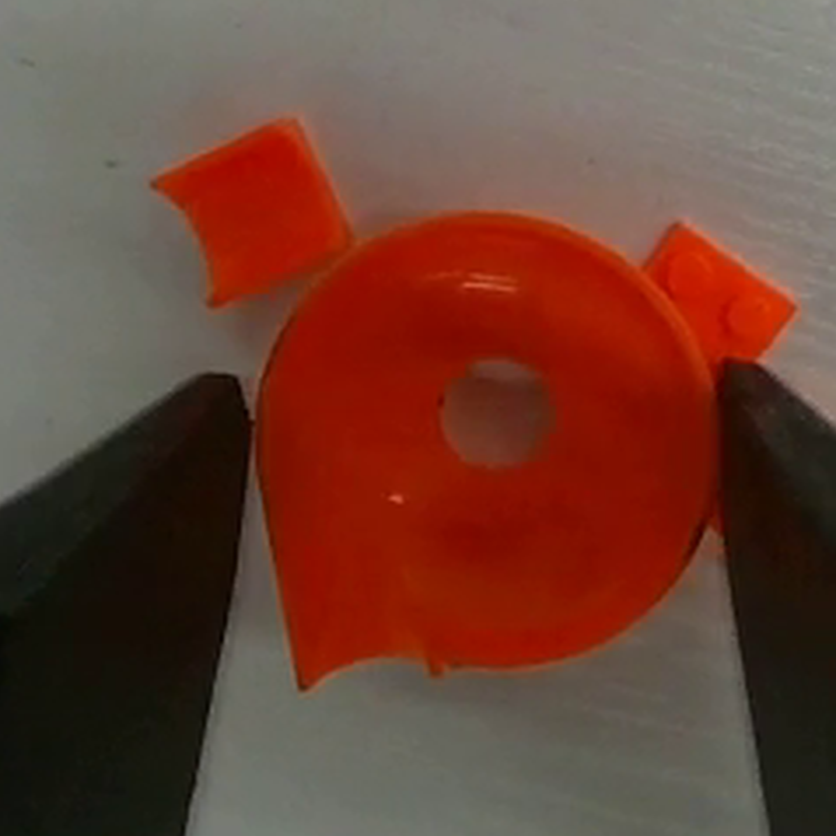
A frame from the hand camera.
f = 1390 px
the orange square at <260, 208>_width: 1.6 cm
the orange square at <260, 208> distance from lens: 15.3 cm
